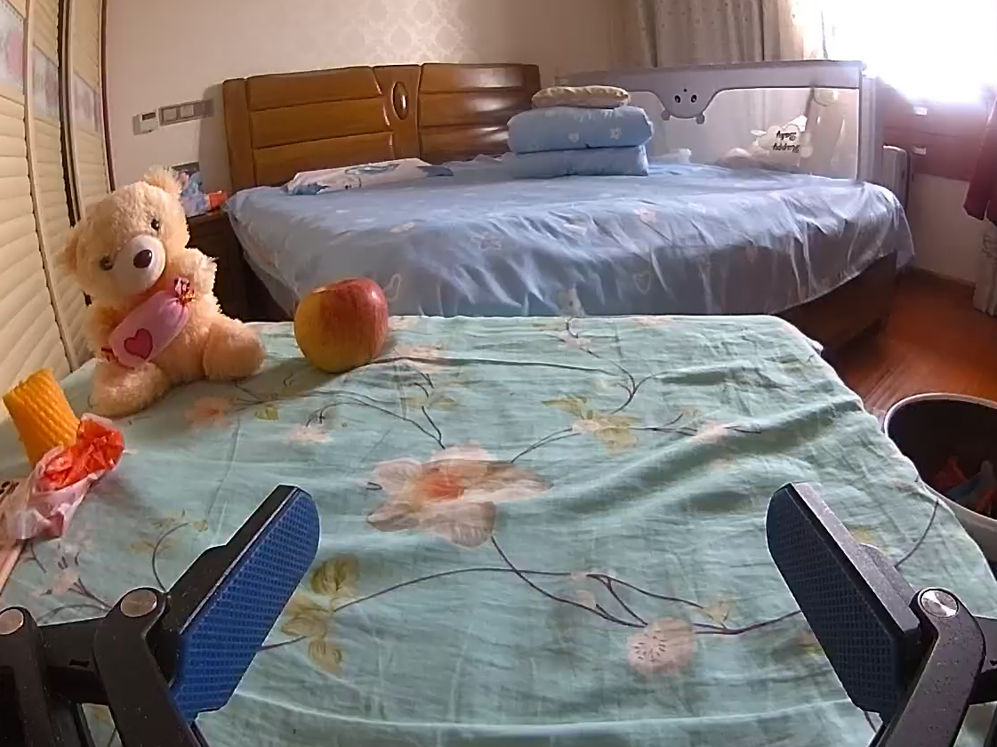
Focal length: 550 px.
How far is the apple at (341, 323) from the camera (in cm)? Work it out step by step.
Actual size ≈ 7.8 cm
Edges: (329, 284), (356, 367)
Size in the image = √((356 − 329)² + (367 − 284)²) = 87 px
Distance = focal length × actual size / size in the image = 550 × 7.8 / 87 = 49.3 cm
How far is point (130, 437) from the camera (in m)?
0.362
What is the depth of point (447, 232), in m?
0.737
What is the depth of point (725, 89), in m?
2.084
